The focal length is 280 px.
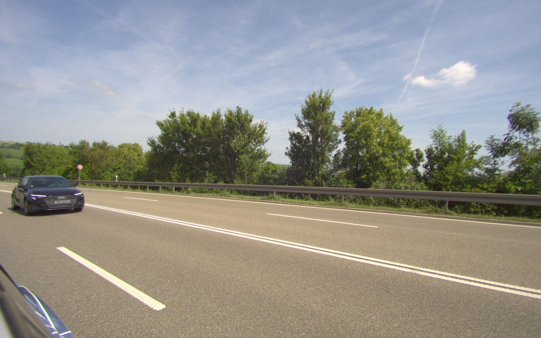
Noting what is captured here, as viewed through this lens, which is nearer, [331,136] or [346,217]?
[346,217]

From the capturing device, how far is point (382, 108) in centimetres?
1623

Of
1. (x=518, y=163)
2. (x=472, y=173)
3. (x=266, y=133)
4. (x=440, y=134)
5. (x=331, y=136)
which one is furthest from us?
(x=266, y=133)

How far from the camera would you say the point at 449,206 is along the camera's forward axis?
12576mm

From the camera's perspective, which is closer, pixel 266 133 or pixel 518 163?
pixel 518 163

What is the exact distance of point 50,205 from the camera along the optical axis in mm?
11246

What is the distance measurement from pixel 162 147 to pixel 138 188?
191 inches

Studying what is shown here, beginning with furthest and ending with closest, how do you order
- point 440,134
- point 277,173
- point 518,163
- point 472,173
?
point 277,173, point 440,134, point 472,173, point 518,163

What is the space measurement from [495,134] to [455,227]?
6.33 meters

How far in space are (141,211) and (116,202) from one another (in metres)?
5.36

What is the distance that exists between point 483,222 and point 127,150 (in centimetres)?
5838

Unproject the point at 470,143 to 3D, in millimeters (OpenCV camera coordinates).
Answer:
(9315, -1151, 13268)

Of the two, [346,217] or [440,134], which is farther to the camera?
[440,134]

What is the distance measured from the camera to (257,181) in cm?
2005

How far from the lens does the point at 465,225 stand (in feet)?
26.9

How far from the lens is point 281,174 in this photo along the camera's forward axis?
1762 cm

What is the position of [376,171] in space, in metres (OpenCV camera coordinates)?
(6.04, 0.12, 16.15)

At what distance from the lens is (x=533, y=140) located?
1083 centimetres

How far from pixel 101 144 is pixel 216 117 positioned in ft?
92.0

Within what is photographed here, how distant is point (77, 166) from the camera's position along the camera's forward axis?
40429 mm

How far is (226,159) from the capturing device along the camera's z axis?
23.3 metres

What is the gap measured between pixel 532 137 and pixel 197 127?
22.1m

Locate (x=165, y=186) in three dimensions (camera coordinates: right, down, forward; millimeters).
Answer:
(-8324, 1326, 22181)
